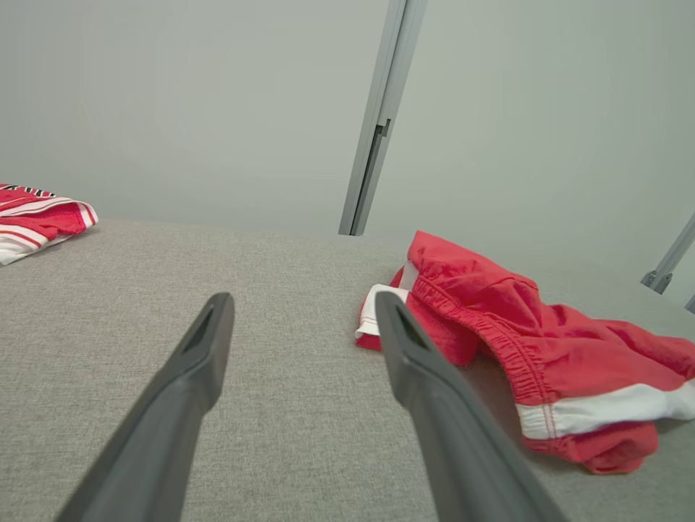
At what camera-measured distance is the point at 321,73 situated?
69.3 cm

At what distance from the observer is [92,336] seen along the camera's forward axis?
0.231 metres

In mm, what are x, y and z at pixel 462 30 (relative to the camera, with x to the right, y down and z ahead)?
(224, -451, 728)

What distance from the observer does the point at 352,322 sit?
310mm

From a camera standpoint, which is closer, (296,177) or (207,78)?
(207,78)

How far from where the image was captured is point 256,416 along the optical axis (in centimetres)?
20.8

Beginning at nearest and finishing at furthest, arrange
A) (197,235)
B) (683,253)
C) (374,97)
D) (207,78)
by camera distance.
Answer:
1. (197,235)
2. (207,78)
3. (374,97)
4. (683,253)

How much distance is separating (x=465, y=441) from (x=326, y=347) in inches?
8.57

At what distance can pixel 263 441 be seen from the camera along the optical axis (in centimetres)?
19.5

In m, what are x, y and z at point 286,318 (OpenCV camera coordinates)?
(-0.052, 0.049, 0.294)

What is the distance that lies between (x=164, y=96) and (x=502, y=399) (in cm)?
71.5

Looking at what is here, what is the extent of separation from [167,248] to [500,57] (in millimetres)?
763

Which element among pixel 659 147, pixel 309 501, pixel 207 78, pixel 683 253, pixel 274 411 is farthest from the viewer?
pixel 683 253

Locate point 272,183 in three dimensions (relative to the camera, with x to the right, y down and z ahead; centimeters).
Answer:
(-16.2, -16.5, 76.1)

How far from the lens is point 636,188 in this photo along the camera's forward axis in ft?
3.308

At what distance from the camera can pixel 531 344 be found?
234mm

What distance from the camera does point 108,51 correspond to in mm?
585

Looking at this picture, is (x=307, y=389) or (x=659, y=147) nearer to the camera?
(x=307, y=389)

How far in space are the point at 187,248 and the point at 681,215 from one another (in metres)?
1.358

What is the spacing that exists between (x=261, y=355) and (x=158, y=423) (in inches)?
7.73

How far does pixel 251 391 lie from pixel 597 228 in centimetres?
112.9

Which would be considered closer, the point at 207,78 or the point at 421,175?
the point at 207,78

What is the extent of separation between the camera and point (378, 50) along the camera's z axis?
0.701 m
